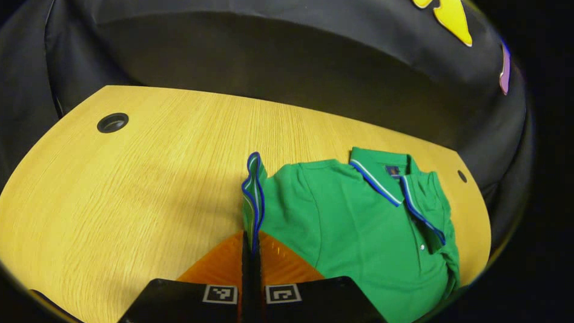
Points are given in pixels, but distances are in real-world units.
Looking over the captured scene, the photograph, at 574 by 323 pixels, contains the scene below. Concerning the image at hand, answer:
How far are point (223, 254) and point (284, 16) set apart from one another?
31.8 cm

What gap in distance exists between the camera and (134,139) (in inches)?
7.50

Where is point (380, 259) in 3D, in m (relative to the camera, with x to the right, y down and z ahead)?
(0.108, 0.121, 0.170)

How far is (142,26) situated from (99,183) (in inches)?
11.32

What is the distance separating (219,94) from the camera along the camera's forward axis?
12.02 inches

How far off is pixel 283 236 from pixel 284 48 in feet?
0.93

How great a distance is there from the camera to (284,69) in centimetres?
27.9

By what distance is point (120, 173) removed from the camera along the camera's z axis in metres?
0.15

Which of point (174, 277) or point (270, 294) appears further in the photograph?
point (174, 277)

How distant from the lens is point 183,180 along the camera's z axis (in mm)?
179

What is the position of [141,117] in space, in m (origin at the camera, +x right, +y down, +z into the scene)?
(-0.213, -0.074, 0.220)

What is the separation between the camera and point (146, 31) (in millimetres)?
181

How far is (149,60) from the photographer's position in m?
0.23

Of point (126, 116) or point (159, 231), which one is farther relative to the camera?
point (126, 116)

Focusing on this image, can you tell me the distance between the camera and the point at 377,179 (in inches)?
9.82

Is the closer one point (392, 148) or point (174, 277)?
point (174, 277)

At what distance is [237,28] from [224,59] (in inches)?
2.44

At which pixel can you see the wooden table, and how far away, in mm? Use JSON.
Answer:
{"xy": [122, 204], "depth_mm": 134}
